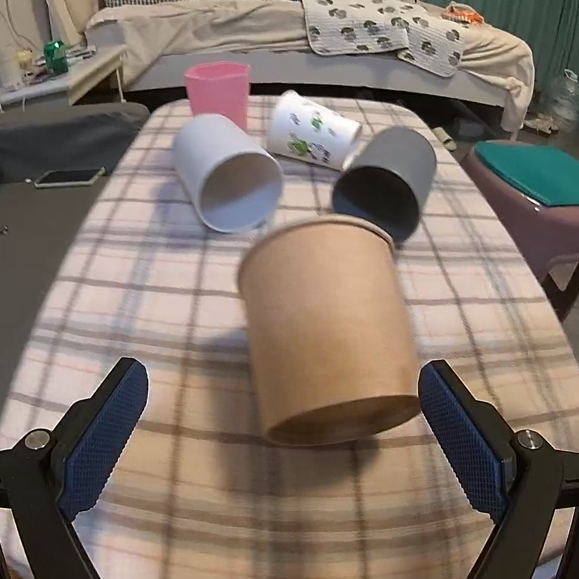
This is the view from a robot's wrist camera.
If a ripple spread out evenly in all directions from the camera, which object would it pass first, the brown paper cup at pixel column 333, row 359 or the pink cup at pixel column 217, row 87? the brown paper cup
Would pushing the brown paper cup at pixel column 333, row 359 to the right, as seen from the camera, move it toward the pink cup at pixel column 217, row 87? no
With equal real widths, which would appear narrower in the image: the brown paper cup at pixel column 333, row 359 or the pink cup at pixel column 217, row 87? the pink cup
Shove the brown paper cup at pixel column 333, row 359 toward the white cup at pixel column 230, row 177: does it go left or right in this picture? left
Sliding the grey cup at pixel column 403, row 155 straight sideways in the image until it meets the white cup at pixel column 230, row 177, which direction would it travel: left or right? left
To slide the grey cup at pixel column 403, row 155 toward the pink cup at pixel column 217, row 87, which way should I push it, left or right, from the camera's view? left
